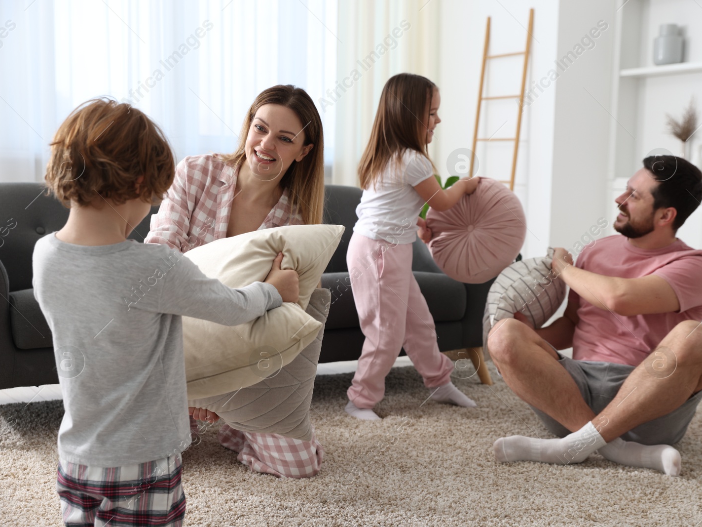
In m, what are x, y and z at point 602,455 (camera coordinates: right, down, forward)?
(0.70, 0.54, 1.88)

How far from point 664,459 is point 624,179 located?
288 cm

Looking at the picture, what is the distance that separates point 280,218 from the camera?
1.75 meters

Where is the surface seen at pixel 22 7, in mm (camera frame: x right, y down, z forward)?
(-1630, -1273, 3395)

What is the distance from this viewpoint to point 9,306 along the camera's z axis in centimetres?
197

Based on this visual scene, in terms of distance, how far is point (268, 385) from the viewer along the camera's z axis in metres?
1.61

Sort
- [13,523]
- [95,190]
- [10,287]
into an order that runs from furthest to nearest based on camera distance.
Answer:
[10,287], [13,523], [95,190]

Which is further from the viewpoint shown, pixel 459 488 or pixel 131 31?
pixel 131 31

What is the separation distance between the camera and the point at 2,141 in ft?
11.3

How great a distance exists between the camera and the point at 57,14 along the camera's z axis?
351 centimetres

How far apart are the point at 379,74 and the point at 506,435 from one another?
3153 mm

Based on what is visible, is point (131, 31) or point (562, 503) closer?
point (562, 503)

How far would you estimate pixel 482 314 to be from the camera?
267 centimetres

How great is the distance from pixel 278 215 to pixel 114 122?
78 centimetres

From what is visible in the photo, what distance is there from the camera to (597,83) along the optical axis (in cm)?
426

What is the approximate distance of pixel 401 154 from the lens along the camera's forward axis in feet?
7.28

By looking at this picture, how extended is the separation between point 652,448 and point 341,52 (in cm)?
339

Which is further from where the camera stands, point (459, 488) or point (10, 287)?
point (10, 287)

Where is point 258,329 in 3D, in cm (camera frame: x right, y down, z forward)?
(-18, 13, 132)

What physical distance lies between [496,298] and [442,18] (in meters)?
3.46

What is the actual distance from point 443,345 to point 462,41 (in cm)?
289

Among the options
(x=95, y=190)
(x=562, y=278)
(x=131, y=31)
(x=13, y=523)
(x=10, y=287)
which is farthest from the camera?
(x=131, y=31)

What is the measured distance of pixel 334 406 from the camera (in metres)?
2.39
